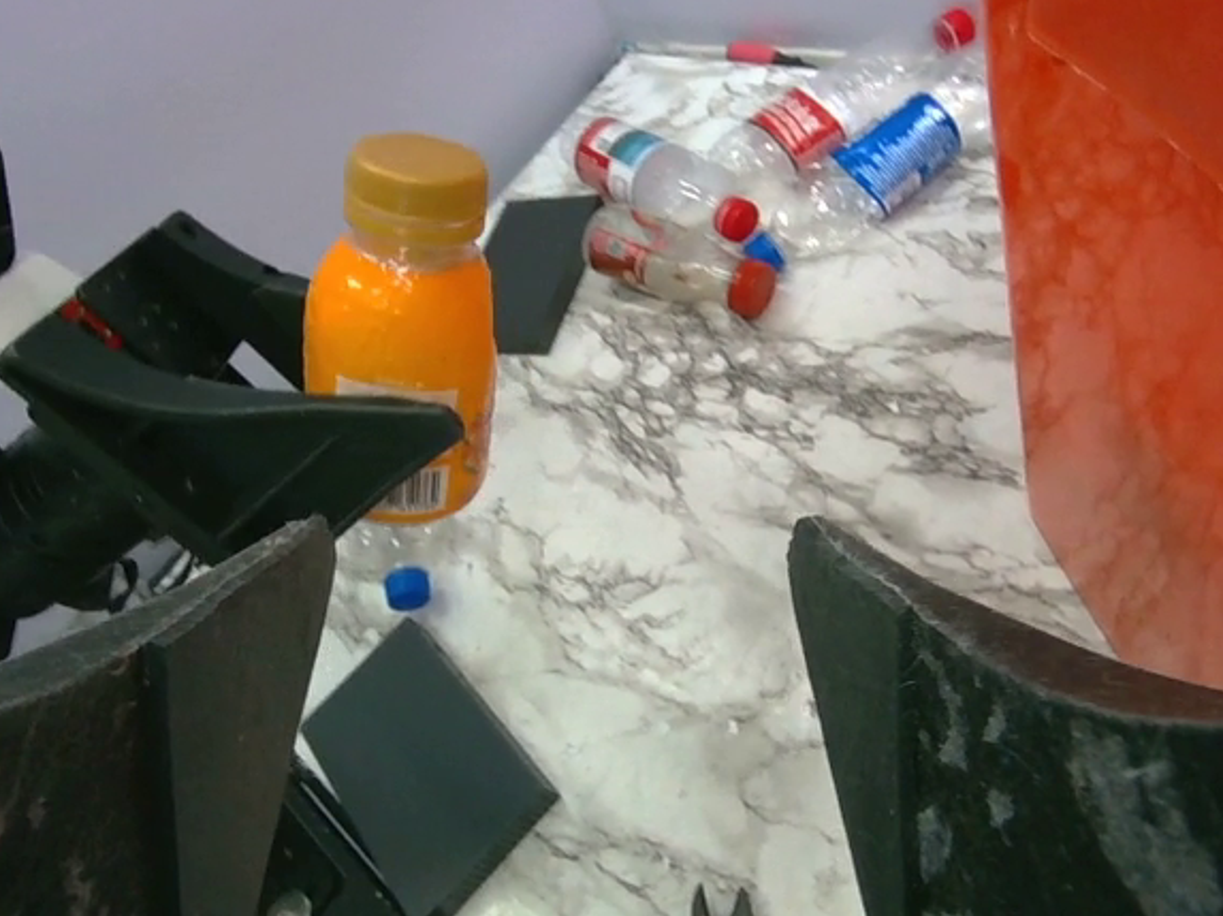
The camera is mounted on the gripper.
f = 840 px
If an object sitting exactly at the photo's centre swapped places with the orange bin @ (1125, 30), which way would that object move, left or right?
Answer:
right
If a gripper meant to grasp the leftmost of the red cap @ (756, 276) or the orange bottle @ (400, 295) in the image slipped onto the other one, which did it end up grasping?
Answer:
the red cap
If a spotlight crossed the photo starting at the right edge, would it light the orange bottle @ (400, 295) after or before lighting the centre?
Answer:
after
